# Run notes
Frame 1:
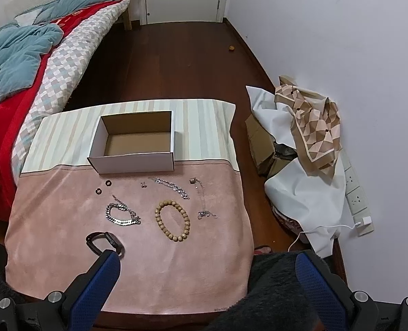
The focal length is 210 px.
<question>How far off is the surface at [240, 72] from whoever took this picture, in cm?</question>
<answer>That's 149.2 centimeters.</answer>
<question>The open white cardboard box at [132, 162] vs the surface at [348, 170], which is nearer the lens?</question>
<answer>Pretty sure it's the open white cardboard box at [132, 162].</answer>
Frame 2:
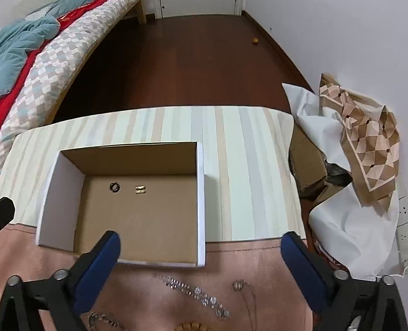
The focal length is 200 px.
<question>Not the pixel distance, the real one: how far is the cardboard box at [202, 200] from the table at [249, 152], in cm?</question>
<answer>Straight line: 13.7 centimeters.</answer>
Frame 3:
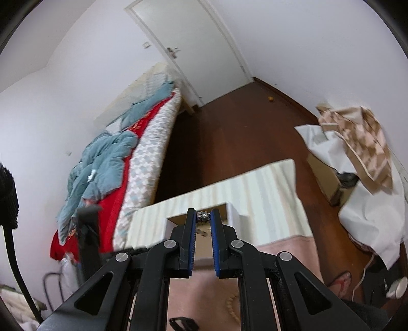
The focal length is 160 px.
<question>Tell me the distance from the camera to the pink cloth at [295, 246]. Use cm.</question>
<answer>Somewhere near 25.4 centimeters.</answer>
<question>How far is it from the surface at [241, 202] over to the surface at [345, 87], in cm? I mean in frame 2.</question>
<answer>I get 81.9 centimeters.</answer>
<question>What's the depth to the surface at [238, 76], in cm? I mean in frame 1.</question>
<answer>About 145.8 centimeters.</answer>
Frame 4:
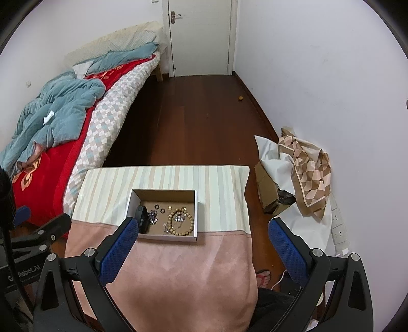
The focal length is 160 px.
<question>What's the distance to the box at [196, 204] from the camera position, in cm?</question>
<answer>That's 37.2 centimeters.</answer>
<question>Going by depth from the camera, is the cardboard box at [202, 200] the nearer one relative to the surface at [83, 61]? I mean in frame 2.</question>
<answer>Yes</answer>
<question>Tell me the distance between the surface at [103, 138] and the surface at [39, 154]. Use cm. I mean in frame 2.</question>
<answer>Approximately 15.3 centimeters.</answer>
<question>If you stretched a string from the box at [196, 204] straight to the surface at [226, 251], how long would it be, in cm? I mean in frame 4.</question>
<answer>The distance is about 15.2 centimeters.</answer>
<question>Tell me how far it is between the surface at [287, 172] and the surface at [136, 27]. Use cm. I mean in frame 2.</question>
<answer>My estimate is 211.6 centimeters.</answer>
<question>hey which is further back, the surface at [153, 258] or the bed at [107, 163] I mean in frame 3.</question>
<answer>That's the bed at [107, 163].</answer>
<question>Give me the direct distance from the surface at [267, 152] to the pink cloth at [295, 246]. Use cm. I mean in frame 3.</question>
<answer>The distance is about 90.4 centimeters.</answer>
